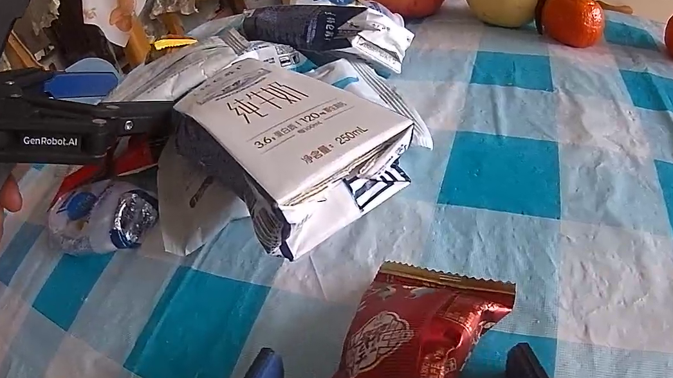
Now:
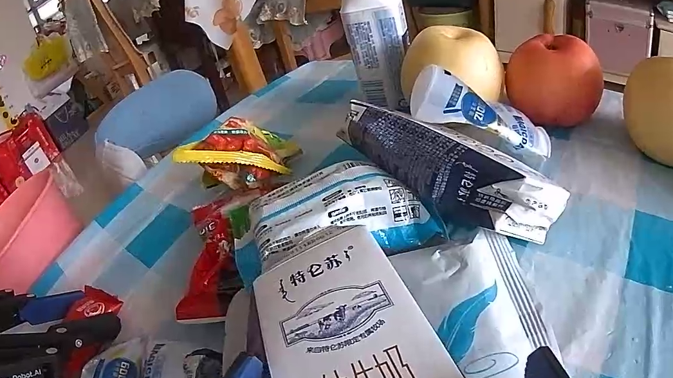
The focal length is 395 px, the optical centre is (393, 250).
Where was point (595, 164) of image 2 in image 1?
[444, 33]
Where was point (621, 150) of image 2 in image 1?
[467, 23]
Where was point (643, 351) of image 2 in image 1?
[491, 117]
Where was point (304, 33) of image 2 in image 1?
[194, 23]
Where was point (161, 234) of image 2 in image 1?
hidden
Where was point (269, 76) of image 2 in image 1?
hidden
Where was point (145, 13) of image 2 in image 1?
[44, 24]
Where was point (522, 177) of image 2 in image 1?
[367, 10]
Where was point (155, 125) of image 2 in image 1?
hidden
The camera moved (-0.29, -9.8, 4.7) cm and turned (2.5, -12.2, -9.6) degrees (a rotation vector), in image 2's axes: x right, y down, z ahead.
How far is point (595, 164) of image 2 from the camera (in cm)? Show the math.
In image 1: (444, 33)
Lens distortion: too large to triangulate
Estimated depth ~ 23.6 cm
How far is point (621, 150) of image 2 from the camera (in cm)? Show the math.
In image 1: (467, 23)
Lens distortion: too large to triangulate
Estimated depth ~ 24.2 cm
